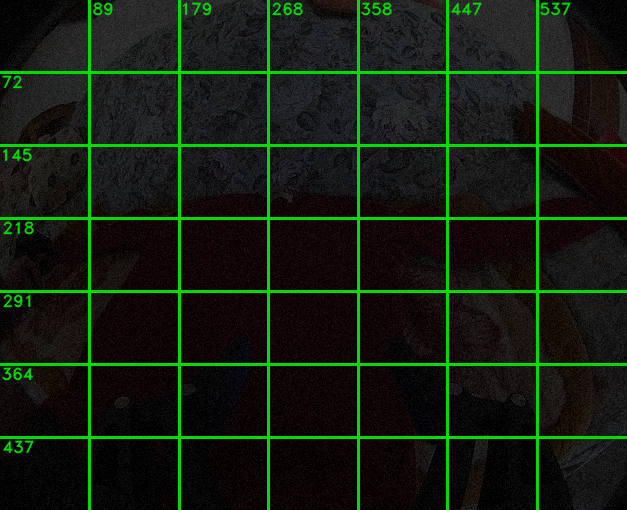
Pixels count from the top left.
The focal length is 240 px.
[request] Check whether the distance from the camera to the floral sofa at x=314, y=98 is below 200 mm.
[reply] nope
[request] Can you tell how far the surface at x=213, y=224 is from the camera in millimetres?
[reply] about 361 mm
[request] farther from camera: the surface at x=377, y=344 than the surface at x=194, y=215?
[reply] nope
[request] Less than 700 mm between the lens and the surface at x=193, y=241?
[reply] yep
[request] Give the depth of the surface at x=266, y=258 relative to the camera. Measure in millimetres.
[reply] about 281 mm
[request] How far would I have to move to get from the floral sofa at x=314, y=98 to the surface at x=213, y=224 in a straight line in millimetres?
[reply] about 319 mm
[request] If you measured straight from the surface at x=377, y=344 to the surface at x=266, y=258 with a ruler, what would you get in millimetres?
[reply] about 161 mm
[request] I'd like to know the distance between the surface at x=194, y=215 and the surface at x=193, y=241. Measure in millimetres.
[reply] about 99 mm
